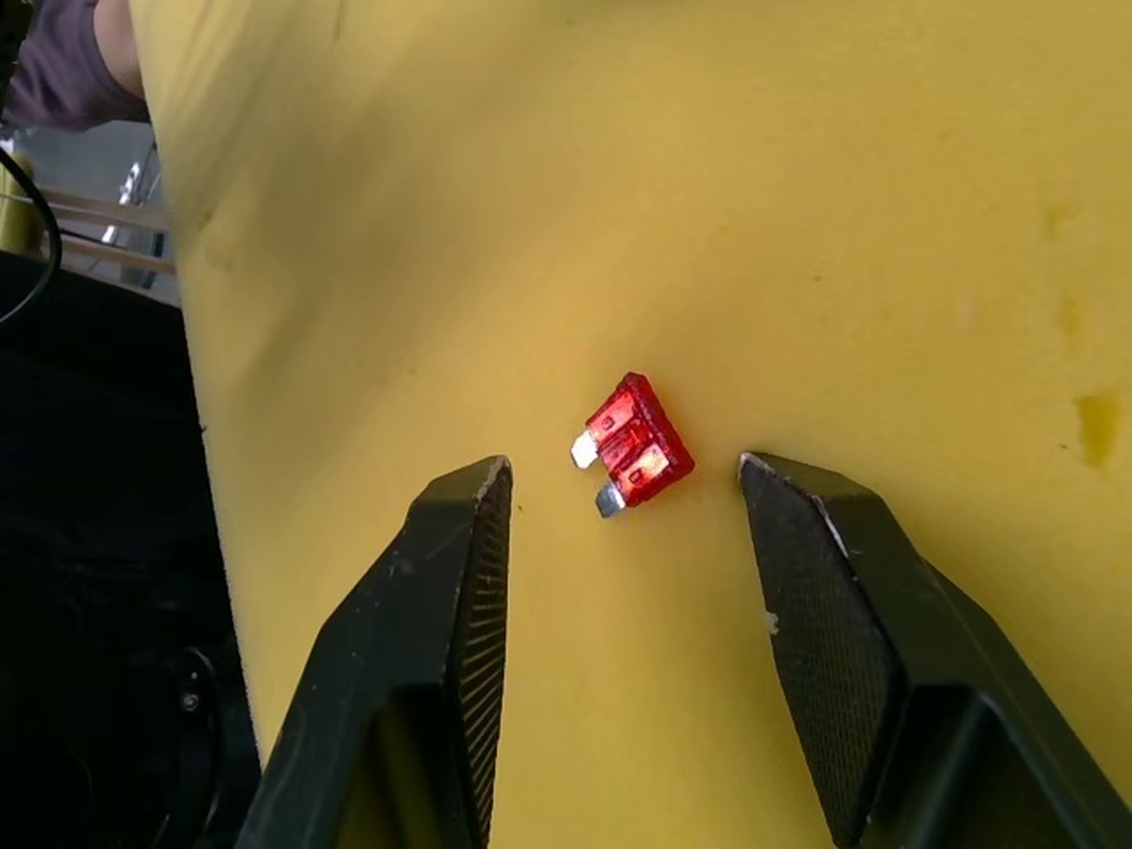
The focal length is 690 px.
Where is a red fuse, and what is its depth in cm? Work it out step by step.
Position in the image: (642, 451)
Edges: (601, 407), (652, 496)
Apparent span = sqrt((652 - 601)**2 + (496 - 407)**2) = 103 px
True span ~ 1.7 cm
Distance = focal length * true span / apparent span = 690 * 1.7 / 103 = 11.4 cm
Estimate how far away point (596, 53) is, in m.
0.14
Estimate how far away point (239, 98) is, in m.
0.28
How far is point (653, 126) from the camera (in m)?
0.12
